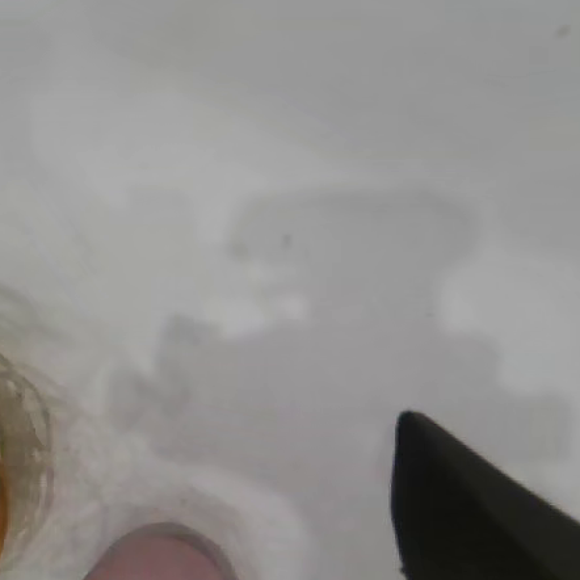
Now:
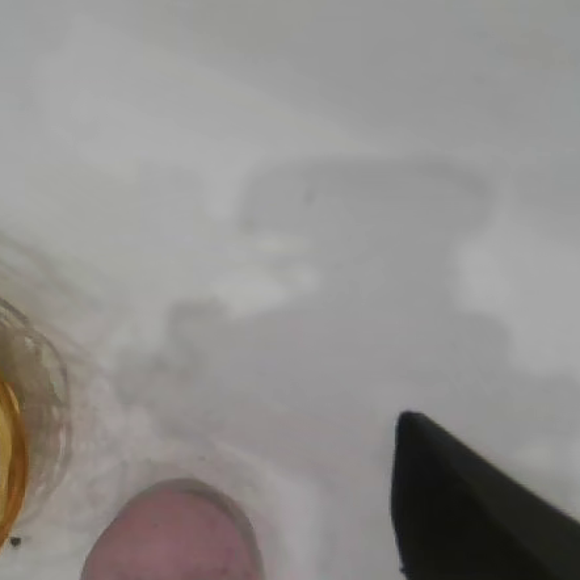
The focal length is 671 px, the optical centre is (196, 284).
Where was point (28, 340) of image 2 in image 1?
[10, 383]
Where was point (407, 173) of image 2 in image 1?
[380, 217]
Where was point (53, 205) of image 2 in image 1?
[35, 249]
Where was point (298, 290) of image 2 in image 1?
[277, 331]
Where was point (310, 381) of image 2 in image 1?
[290, 421]
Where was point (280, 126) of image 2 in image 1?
[256, 172]
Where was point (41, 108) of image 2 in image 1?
[24, 155]
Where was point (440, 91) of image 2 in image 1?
[409, 138]
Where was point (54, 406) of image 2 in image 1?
[36, 449]
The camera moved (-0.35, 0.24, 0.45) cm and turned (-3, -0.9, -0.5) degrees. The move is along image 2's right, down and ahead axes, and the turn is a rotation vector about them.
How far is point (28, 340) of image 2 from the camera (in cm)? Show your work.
Match in image 1: (10, 383)
Lens distortion: small
Corrected for the turn = (10, 383) rotated by (3, 0.9, 0.5) degrees = (22, 345)
Disparity in x = 22 - 28 = -6 px, too small to triangulate
Estimated depth: about 27.0 cm
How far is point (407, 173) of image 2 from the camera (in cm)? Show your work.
Match in image 1: (380, 217)
Lens distortion: small
Corrected for the turn = (380, 217) rotated by (3, 0.9, 0.5) degrees = (393, 183)
Disparity in x = 393 - 407 = -14 px
Pixels from centre = 393 - 196 = 197 px
Depth = (focal length * move right - pixels from centre * move ahead) / disparity = (671 * (-0.35) - 197 * 0.45) / (-14) = (-234.85 - 88.65) / (-14) = -323.5 / (-14) = 23.1 cm
